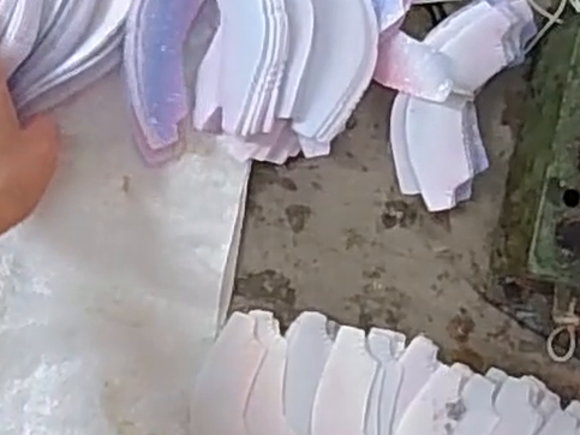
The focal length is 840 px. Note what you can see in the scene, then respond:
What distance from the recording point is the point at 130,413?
1.617 feet

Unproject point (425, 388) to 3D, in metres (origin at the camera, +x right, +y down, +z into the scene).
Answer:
(0.081, 0.101, 0.498)

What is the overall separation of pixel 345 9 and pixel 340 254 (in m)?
0.146

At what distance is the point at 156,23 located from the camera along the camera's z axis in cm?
46.2

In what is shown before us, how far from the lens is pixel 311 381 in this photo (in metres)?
0.494

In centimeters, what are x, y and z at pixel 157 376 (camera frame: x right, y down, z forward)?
(-7.6, 9.1, 49.4)

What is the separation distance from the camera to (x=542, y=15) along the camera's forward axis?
50.8 cm

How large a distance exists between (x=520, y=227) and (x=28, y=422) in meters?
0.302

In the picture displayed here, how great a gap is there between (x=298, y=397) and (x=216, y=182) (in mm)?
135

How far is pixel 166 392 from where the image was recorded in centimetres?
49.4

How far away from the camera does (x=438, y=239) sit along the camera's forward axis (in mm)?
509

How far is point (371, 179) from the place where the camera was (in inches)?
19.95

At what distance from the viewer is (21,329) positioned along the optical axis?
1.597 feet

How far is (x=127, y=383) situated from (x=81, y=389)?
2.6cm

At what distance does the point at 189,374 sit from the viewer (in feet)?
1.619

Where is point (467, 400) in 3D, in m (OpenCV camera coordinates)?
(0.107, 0.109, 0.501)

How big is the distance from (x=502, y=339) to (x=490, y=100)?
148 millimetres
